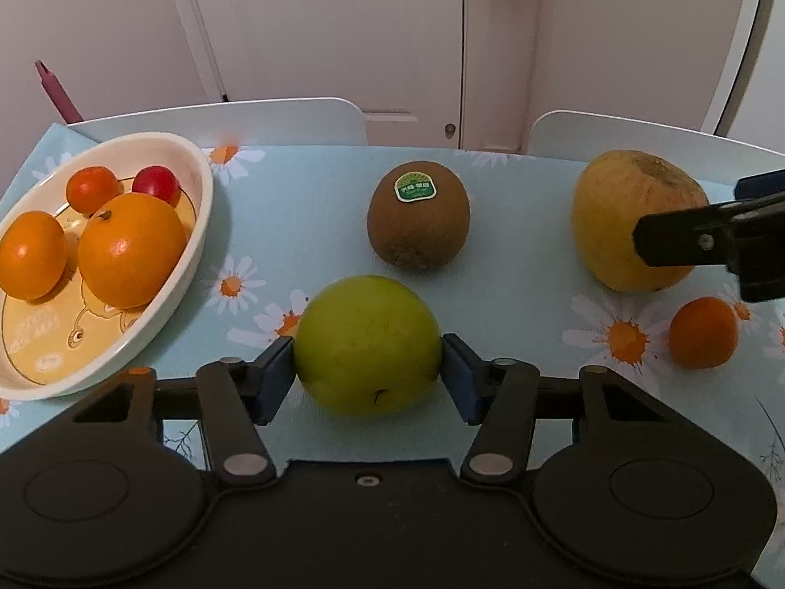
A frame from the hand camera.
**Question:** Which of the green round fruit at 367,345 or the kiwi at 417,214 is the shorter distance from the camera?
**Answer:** the green round fruit

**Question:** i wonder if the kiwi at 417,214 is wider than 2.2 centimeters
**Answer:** yes

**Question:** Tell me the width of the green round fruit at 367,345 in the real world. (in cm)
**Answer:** 4.9 centimeters

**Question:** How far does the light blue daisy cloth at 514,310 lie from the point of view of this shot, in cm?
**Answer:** 18.8 centimeters

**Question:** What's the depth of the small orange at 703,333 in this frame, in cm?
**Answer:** 13.7 centimeters

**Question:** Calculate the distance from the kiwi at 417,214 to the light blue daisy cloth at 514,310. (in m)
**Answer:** 0.065 meters

